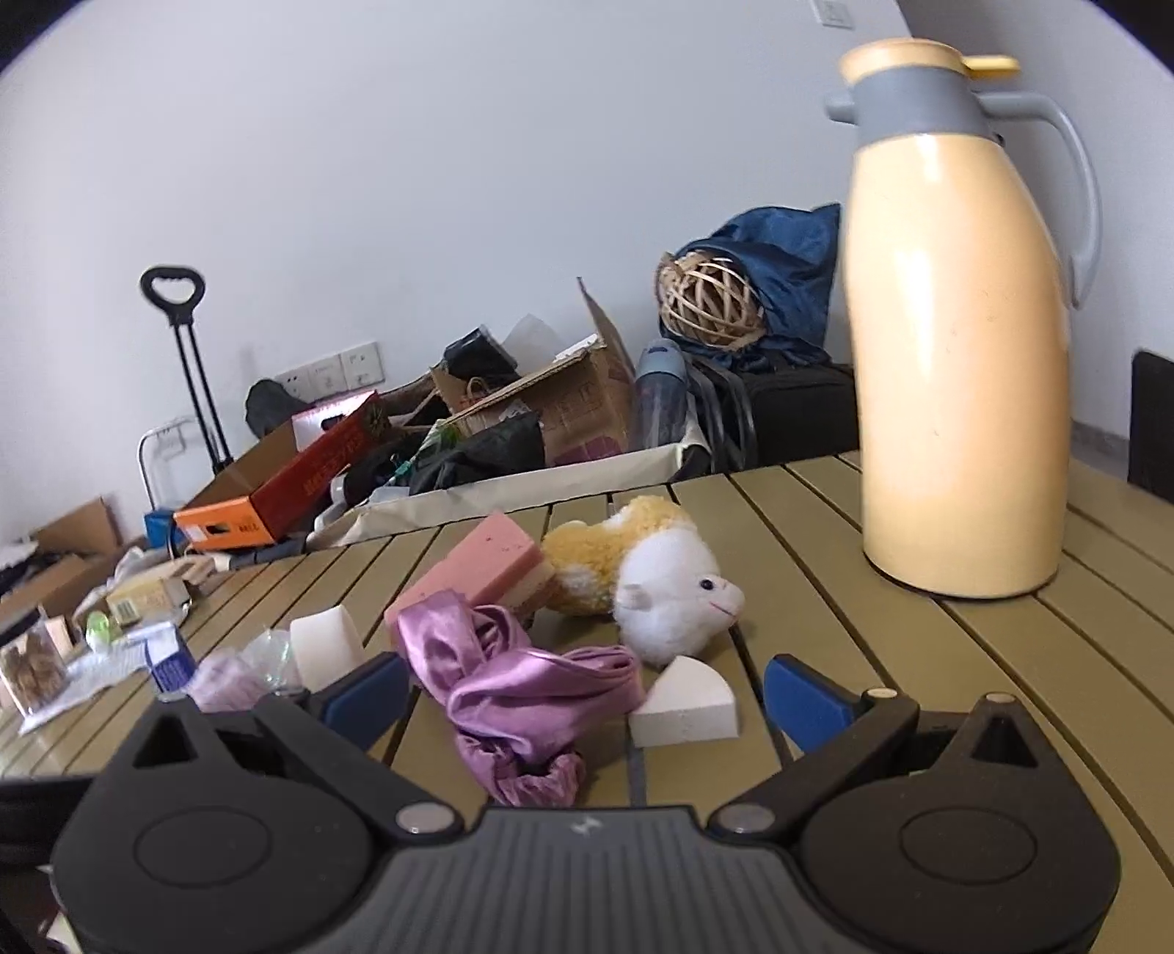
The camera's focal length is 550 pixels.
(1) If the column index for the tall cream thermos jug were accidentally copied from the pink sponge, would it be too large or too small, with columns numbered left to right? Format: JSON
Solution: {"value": "too small"}
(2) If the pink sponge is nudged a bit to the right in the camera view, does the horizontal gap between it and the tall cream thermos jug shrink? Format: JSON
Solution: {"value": "yes"}
